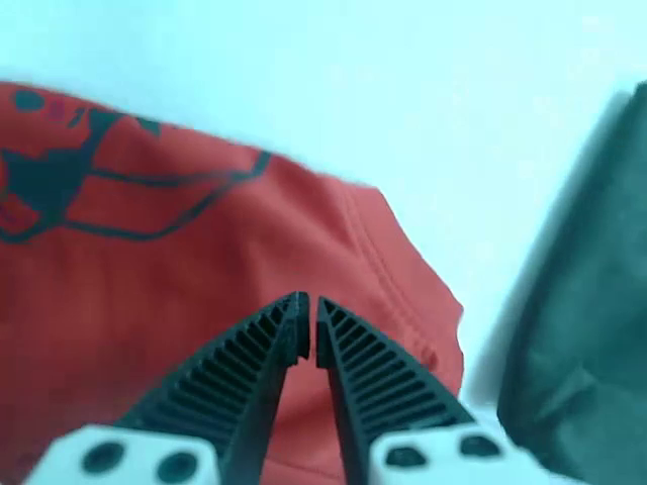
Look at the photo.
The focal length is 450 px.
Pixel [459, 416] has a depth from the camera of 84mm.
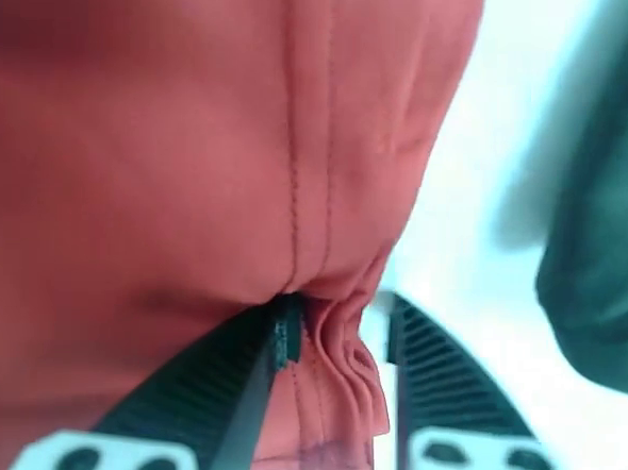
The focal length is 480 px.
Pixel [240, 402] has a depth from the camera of 92mm.
